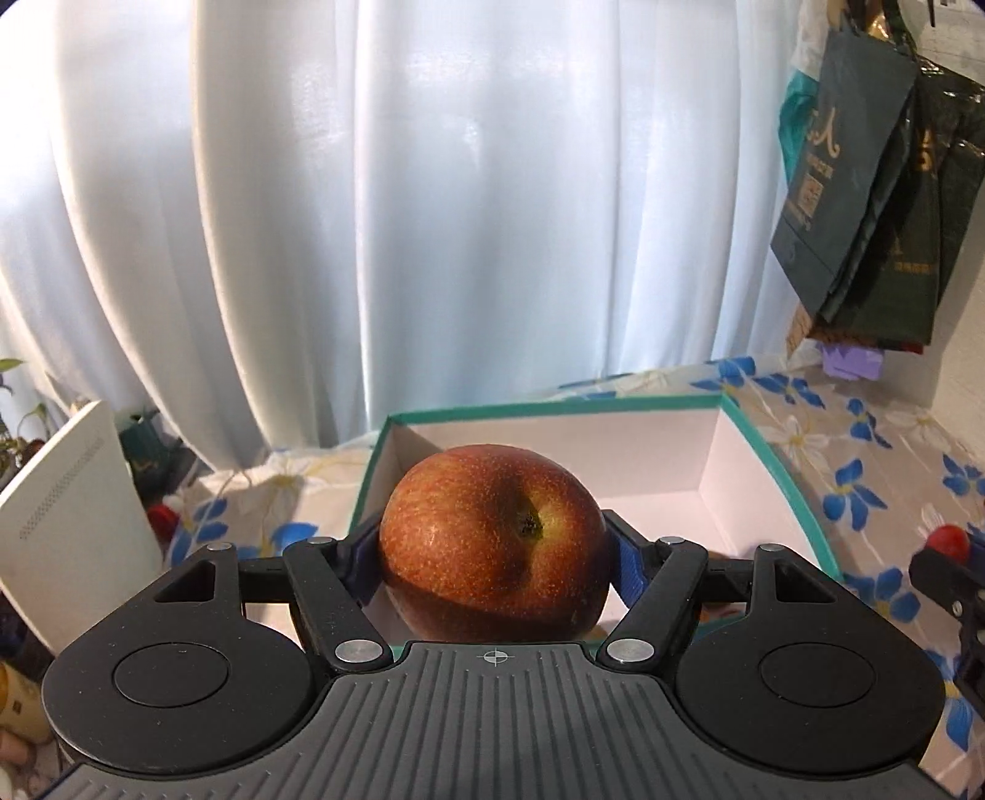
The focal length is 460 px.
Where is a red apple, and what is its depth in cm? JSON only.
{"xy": [494, 543], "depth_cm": 9.8}
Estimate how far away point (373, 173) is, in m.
0.380
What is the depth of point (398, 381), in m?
0.518
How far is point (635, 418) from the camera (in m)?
0.368
